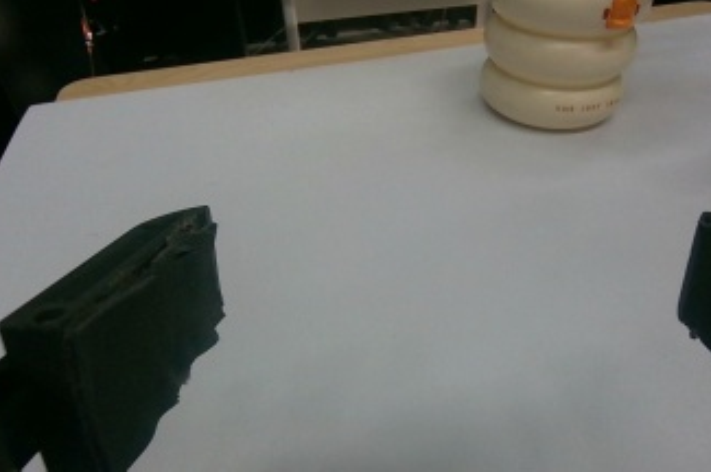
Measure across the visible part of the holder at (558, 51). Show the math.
Physical size ≈ 9.9 cm
Opposite edges: (483, 30), (635, 49)
Size in the image = √((635 − 483)² + (49 − 30)²) = 153 px
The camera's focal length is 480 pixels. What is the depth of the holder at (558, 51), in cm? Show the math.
Depth = focal length × physical size / size in the image = 480 × 9.9 / 153 = 31.1 cm
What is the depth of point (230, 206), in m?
0.267
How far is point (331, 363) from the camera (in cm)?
19.0
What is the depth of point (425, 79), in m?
0.399
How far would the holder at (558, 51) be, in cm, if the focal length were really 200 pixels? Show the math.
Depth = focal length × physical size / size in the image = 200 × 9.9 / 153 = 12.9 cm
